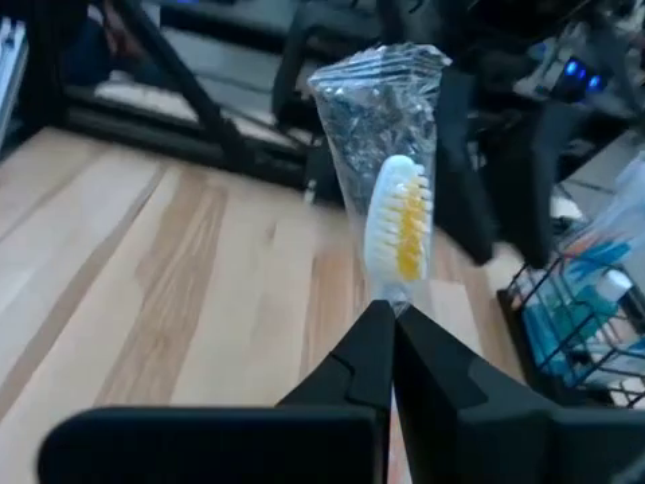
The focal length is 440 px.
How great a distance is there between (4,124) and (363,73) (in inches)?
18.36

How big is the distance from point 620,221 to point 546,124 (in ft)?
0.795

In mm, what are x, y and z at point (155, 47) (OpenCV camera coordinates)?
(-167, -194, 445)

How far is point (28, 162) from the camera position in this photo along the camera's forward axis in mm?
457

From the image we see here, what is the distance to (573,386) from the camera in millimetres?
373

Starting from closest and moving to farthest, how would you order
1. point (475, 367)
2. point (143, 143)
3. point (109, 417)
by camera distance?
point (109, 417)
point (475, 367)
point (143, 143)

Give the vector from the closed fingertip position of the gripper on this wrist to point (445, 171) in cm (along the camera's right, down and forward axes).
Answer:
(3.3, -4.8, 6.8)

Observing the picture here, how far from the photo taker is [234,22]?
79.9 centimetres

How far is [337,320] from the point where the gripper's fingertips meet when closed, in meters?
0.298

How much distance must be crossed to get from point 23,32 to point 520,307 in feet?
1.860

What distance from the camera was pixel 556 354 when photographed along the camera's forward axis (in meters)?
0.377

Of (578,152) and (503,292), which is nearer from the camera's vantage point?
(578,152)

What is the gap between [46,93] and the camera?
1.589 feet

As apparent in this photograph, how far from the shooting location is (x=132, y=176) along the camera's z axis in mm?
483

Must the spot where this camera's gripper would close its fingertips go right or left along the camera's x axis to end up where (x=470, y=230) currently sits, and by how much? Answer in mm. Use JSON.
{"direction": "right", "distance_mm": 41}

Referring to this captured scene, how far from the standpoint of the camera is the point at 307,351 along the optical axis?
14.45 inches

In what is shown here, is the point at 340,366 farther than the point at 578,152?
No

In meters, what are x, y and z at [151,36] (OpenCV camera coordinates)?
(-0.169, -0.202, 0.439)

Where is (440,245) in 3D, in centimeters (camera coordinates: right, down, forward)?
(14.6, 0.4, 53.2)

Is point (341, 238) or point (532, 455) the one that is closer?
point (532, 455)

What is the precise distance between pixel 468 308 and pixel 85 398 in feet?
1.156

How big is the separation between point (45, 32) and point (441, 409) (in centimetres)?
53.4

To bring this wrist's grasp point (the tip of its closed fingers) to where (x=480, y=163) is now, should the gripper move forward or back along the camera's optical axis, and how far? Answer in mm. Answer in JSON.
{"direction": "forward", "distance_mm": 116}

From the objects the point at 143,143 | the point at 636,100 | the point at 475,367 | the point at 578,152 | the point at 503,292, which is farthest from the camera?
the point at 143,143

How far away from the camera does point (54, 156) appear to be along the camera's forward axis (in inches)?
18.71

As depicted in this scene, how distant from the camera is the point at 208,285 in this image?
39.5cm

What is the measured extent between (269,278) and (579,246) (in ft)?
0.965
